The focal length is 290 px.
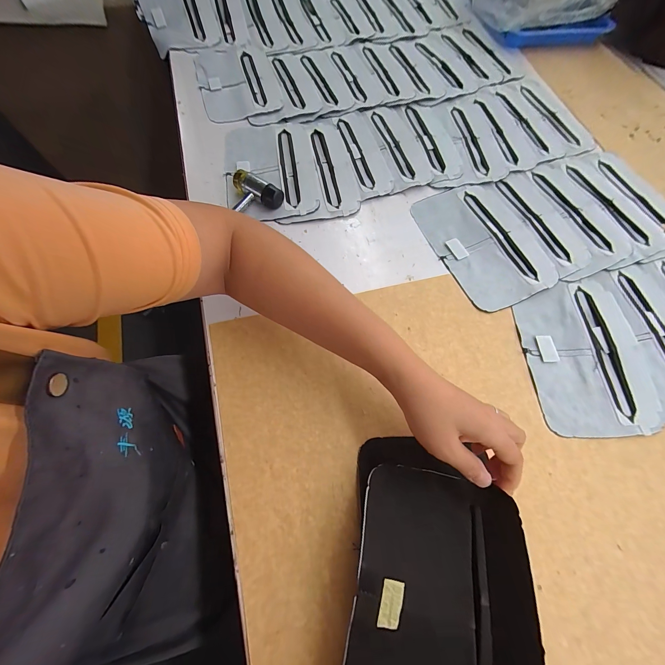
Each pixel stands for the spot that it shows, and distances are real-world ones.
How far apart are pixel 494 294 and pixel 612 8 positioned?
2.125 ft

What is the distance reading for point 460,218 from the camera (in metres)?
0.407

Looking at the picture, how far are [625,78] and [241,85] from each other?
2.235 ft

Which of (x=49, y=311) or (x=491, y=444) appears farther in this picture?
(x=491, y=444)

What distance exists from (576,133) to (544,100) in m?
0.086

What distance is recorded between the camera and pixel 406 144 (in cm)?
46.0

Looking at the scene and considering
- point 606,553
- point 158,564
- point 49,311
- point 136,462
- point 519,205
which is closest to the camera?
point 49,311

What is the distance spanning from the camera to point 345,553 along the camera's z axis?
261mm

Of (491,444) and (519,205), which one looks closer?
(491,444)

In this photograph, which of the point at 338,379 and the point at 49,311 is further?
the point at 338,379

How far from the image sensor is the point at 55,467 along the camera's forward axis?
0.546ft

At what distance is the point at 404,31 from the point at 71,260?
739 mm

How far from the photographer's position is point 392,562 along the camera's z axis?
226 millimetres

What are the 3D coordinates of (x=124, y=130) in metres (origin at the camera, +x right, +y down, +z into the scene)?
(-0.534, -0.517, 0.736)

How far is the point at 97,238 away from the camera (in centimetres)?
17.1

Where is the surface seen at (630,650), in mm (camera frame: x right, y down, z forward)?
(250, 267, 241)

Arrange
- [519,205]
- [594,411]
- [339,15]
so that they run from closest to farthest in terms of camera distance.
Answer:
1. [594,411]
2. [519,205]
3. [339,15]

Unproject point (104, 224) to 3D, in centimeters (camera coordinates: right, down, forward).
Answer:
(-14.0, -6.6, 17.6)

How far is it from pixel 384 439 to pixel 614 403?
0.846ft

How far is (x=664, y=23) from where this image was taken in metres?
0.484

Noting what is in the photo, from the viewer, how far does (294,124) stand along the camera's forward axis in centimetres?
46.2

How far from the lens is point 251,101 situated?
1.564 feet

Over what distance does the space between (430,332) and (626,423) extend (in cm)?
22.4
